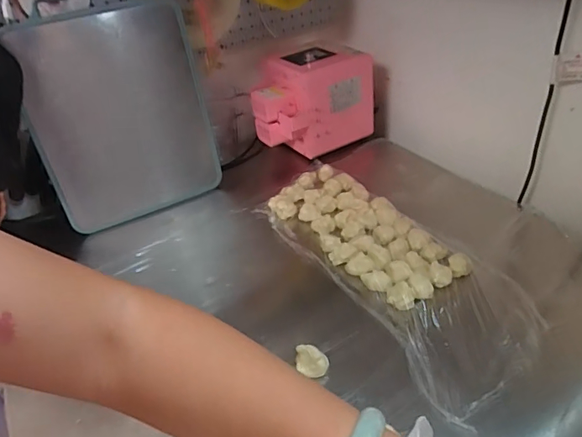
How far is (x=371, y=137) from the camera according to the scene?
3.384 ft

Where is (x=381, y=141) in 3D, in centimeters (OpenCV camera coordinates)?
(20.0, -16.9, 103.3)

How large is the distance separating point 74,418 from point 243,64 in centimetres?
75.2

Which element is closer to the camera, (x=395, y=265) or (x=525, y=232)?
(x=395, y=265)

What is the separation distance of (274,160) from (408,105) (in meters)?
0.331

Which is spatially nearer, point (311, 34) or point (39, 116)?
point (39, 116)

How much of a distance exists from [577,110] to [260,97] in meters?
0.555

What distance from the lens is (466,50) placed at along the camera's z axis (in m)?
0.944

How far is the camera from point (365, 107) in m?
0.971

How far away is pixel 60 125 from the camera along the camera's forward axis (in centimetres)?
77.5

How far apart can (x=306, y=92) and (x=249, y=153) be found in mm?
216

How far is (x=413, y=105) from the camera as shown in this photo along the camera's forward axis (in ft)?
3.451

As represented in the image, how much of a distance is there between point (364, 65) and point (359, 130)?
136mm

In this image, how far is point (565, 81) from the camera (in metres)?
0.692

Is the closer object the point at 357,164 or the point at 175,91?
the point at 175,91

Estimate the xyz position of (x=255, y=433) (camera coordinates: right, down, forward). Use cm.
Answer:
(-1.9, 11.7, 25.6)

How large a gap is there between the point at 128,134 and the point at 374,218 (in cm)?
44.9

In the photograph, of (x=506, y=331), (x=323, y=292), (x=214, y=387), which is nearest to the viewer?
(x=214, y=387)

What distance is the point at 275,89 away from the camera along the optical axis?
935mm

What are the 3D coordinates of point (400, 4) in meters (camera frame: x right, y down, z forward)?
(0.222, -0.434, 0.952)

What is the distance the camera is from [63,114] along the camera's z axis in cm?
76.9

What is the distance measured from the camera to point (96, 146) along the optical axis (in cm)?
81.0

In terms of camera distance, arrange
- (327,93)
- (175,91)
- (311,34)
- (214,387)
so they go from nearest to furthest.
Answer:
(214,387) → (175,91) → (327,93) → (311,34)
